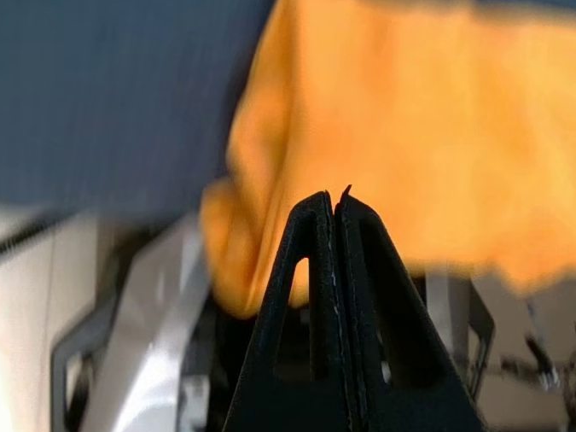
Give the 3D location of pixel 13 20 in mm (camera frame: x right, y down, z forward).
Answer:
(-88, -63, 178)

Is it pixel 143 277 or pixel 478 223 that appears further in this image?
pixel 143 277

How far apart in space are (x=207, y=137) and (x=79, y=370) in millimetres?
507

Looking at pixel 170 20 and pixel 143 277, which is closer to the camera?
pixel 170 20

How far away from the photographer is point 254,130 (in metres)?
0.221

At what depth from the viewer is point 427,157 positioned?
0.235m

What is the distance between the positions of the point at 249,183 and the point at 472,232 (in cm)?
10.8

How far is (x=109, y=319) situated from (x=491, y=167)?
1.594 feet

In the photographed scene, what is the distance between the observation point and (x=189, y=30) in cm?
19.8

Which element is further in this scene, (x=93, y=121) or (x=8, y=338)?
(x=8, y=338)

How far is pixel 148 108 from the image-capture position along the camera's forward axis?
0.208 m

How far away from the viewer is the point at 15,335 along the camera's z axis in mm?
854

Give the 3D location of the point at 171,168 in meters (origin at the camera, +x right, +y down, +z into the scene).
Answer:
(-0.050, -0.020, 0.237)

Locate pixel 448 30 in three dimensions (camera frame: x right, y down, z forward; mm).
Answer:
(64, -74, 222)

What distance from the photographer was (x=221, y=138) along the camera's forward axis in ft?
0.758

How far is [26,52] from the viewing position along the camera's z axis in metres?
0.183

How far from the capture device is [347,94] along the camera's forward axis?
21.2 cm

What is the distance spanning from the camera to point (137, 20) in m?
0.190

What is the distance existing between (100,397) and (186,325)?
0.418ft

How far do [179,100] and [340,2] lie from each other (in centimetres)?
7.0

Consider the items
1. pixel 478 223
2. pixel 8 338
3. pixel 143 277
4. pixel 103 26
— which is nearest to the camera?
pixel 103 26

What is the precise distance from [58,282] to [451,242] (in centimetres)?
73.7

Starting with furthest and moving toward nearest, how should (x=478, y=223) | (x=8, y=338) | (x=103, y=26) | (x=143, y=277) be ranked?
1. (x=8, y=338)
2. (x=143, y=277)
3. (x=478, y=223)
4. (x=103, y=26)
